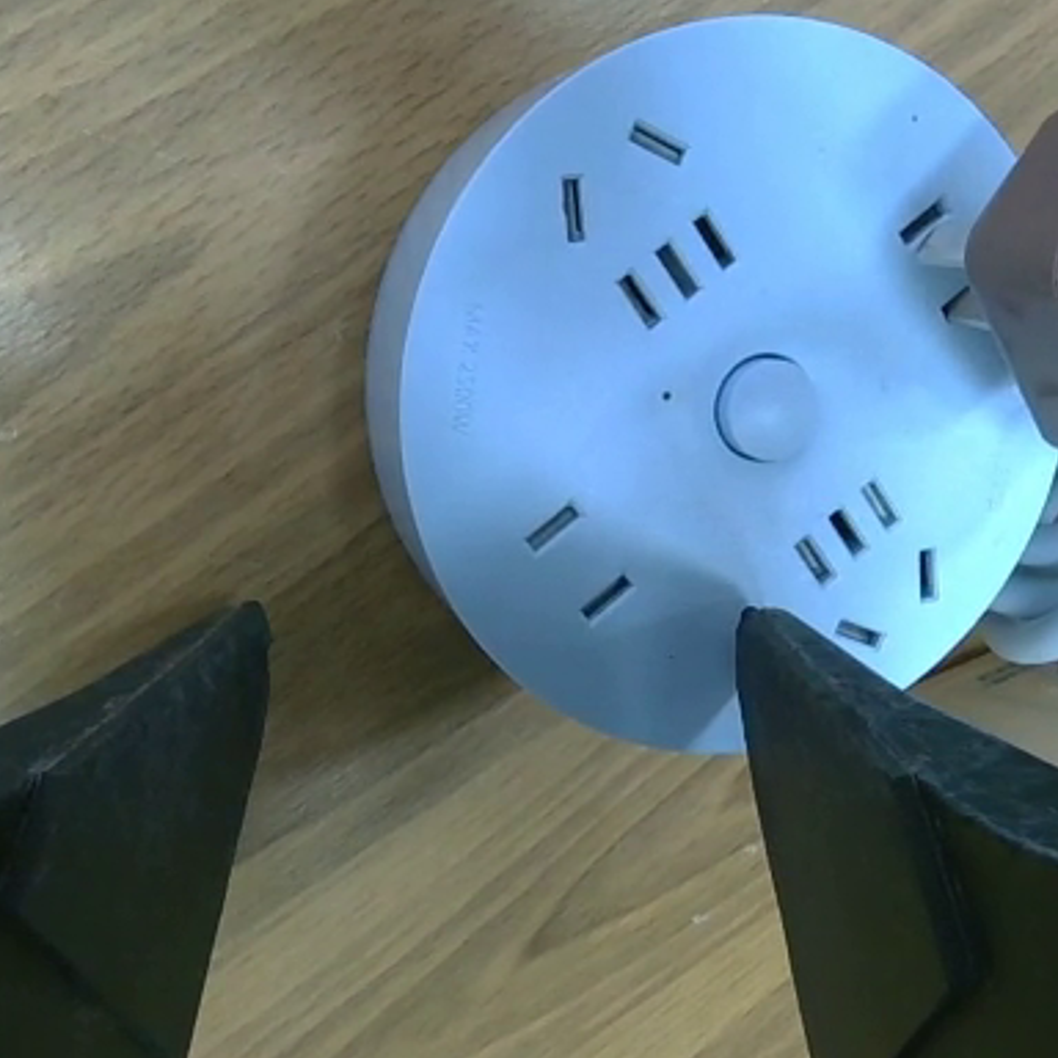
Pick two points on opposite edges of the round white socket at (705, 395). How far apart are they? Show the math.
True size ~ 7.8 cm
Edges: (656, 36), (737, 623)
Size in pixels = sqrt((737 - 656)**2 + (623 - 36)**2) = 593 px
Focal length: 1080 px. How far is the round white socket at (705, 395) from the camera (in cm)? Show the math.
Depth = focal length * true size / size in pixels = 1080 * 7.8 / 593 = 14.2 cm
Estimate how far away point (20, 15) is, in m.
0.133
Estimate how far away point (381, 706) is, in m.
0.170
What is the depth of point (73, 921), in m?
0.091
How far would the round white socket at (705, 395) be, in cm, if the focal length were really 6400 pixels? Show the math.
Depth = focal length * true size / size in pixels = 6400 * 7.8 / 593 = 84.2 cm
